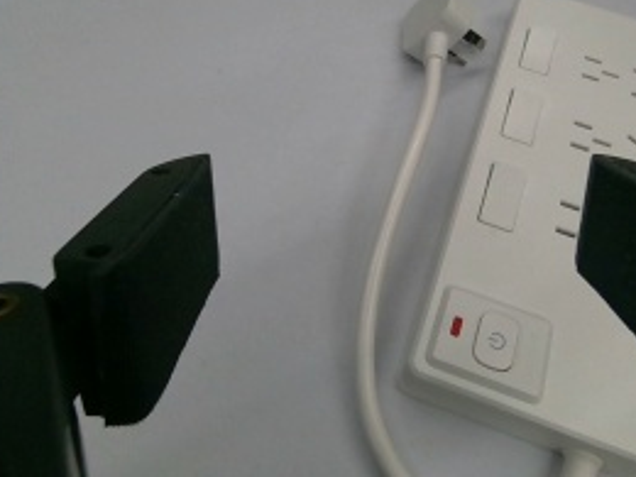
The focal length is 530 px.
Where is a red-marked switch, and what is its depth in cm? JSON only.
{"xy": [495, 346], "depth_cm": 17.2}
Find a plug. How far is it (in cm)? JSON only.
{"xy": [439, 25], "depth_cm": 24.9}
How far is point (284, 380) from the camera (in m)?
0.186
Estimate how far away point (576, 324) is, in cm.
18.1
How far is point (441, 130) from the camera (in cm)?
25.2
